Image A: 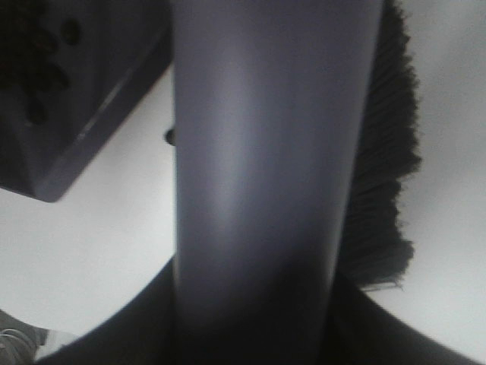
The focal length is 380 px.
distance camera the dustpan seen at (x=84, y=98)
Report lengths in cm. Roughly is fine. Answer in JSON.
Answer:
{"result_cm": 14}
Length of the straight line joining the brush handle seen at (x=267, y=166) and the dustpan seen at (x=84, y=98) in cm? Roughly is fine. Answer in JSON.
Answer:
{"result_cm": 10}
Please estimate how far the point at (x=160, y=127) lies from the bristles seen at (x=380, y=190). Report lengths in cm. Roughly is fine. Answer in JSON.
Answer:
{"result_cm": 8}
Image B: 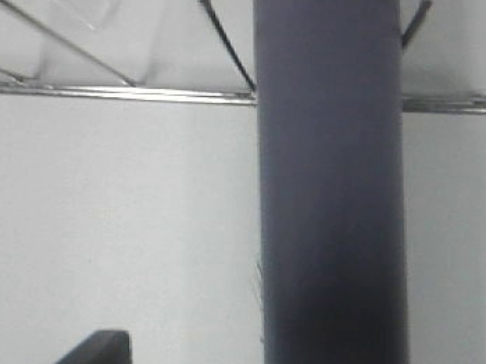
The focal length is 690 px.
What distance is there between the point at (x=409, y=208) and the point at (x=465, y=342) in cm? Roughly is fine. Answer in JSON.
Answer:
{"result_cm": 5}
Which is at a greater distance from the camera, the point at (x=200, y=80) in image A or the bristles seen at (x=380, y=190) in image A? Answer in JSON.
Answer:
{"result": "bristles seen at (x=380, y=190) in image A"}
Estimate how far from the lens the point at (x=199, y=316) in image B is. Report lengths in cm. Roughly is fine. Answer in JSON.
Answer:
{"result_cm": 22}
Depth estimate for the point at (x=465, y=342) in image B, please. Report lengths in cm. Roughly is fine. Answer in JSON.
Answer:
{"result_cm": 21}
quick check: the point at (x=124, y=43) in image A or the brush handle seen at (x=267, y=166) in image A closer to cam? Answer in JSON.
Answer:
{"result": "brush handle seen at (x=267, y=166) in image A"}
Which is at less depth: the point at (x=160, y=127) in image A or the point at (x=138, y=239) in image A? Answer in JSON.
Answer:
{"result": "point at (x=160, y=127) in image A"}
